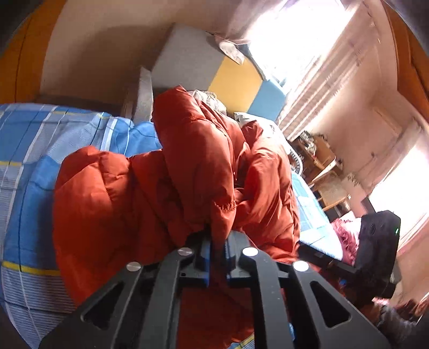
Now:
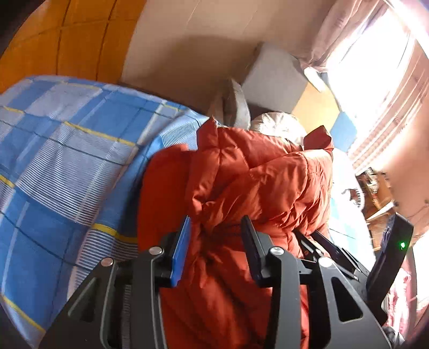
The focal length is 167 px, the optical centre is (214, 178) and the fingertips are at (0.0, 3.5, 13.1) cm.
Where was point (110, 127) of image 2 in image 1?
[4, 152]
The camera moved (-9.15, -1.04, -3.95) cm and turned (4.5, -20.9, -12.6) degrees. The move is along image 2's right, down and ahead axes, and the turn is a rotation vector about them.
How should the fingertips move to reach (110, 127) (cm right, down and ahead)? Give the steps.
In image 1: (4, 152)
Lens distortion: too large to triangulate
Estimated depth ~ 24.7 cm
Right of the camera ~ -18.7 cm
Down from the camera ~ -9.1 cm
Offset = (right, down, depth) - fingertips = (-18.7, -9.1, 24.7) - (0.0, 3.5, 13.1) = (-18.7, -12.6, 11.6) cm
If I closed now, would that point be between the fingertips? no
